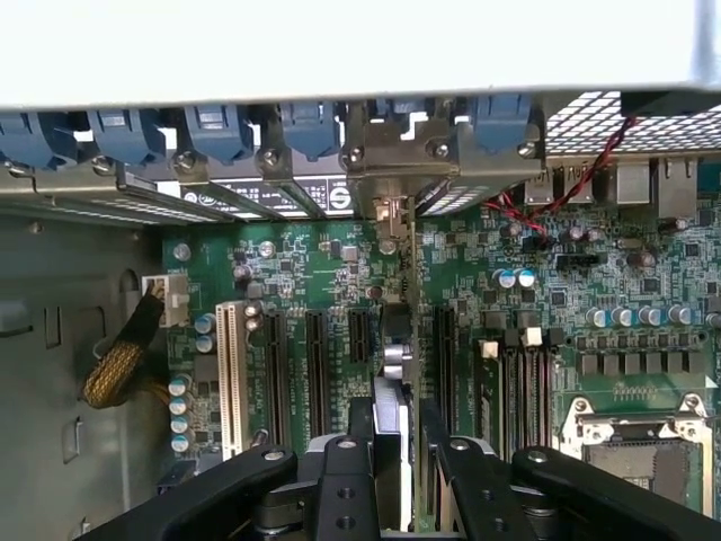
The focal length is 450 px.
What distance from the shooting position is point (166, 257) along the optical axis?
0.216 m

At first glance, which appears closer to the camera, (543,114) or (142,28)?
(142,28)

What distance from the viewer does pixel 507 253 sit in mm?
215

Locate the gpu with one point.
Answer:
(394, 349)

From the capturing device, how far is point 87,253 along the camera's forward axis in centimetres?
17.0

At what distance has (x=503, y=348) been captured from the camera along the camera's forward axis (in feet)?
0.667

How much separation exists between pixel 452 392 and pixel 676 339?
0.374 feet

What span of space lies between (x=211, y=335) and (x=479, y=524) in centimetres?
17.0

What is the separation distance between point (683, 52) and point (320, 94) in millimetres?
53

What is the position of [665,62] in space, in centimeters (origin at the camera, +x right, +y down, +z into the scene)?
(4.4, -3.1, 6.4)

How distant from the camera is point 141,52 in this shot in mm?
63

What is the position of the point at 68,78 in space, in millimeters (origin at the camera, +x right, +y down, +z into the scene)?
(-42, -28, 63)

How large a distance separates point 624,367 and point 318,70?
21.3 centimetres

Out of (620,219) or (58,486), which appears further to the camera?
(620,219)

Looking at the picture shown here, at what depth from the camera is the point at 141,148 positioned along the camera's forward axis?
0.096 m

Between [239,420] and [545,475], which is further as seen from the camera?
[239,420]

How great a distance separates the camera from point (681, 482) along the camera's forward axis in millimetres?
218

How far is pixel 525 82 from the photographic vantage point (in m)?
0.064
